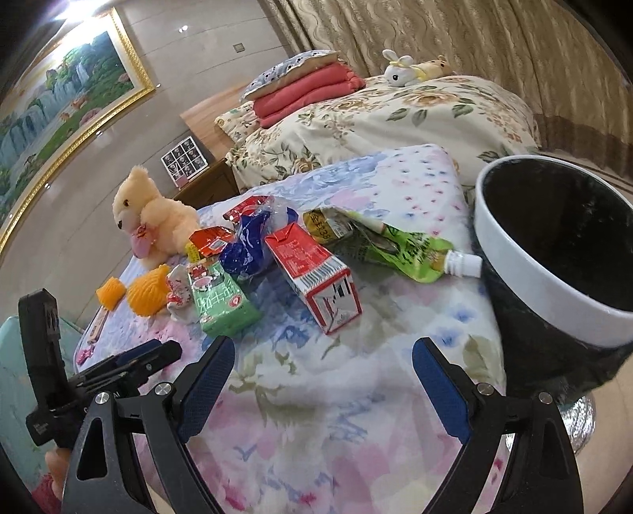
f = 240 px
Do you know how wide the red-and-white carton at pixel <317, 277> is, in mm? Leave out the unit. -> 34
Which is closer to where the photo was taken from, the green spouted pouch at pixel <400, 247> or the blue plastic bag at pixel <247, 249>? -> green spouted pouch
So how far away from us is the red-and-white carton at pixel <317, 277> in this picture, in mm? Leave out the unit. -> 150
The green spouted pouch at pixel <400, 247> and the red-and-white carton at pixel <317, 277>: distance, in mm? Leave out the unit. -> 63
